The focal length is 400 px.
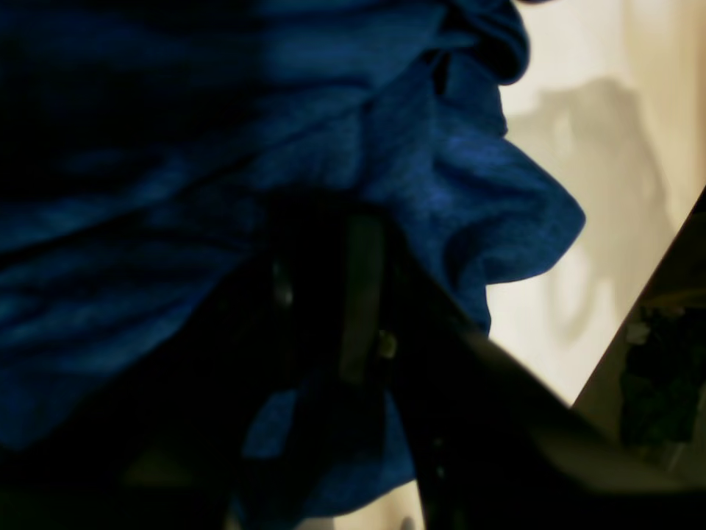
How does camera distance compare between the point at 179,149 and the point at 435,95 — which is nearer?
the point at 179,149

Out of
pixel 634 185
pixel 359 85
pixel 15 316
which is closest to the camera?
pixel 15 316

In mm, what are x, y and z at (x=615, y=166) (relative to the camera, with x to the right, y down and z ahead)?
(140, -53, 218)

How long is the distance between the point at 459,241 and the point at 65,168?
0.408 feet

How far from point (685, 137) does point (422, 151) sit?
0.760 ft

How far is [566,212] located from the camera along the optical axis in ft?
0.563

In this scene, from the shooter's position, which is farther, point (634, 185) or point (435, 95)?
point (634, 185)

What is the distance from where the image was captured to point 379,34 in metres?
0.130

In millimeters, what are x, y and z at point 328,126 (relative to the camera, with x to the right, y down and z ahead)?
(-8, -42, 123)

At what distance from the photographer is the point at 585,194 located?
0.668 feet

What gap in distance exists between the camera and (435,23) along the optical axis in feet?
0.460

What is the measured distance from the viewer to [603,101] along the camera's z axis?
0.214 metres

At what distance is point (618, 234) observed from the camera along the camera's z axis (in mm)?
219

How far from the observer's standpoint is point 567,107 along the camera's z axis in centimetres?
19.9

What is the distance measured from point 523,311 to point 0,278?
0.592 feet

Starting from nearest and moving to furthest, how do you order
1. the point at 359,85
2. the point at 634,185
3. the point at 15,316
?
the point at 15,316 < the point at 359,85 < the point at 634,185

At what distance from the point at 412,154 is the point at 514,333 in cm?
9.4

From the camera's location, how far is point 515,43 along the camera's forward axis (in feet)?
0.529

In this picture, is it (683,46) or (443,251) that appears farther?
(683,46)

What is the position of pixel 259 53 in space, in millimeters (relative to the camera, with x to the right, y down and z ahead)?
(-27, -61, 114)

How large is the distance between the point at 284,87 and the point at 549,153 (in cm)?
13.4

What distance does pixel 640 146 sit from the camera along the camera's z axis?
0.232m
